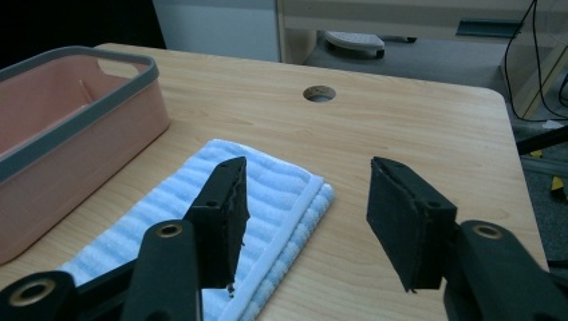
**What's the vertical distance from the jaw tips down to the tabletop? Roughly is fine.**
about 14 centimetres

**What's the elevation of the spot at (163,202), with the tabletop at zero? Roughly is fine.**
about 2 centimetres

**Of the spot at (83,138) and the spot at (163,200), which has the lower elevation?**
the spot at (163,200)

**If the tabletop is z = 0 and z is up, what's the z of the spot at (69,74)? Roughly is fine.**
about 6 centimetres

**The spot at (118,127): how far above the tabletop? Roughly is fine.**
about 5 centimetres

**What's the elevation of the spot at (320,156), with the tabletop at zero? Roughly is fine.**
about 0 centimetres

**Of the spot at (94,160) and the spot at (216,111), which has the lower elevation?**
the spot at (216,111)

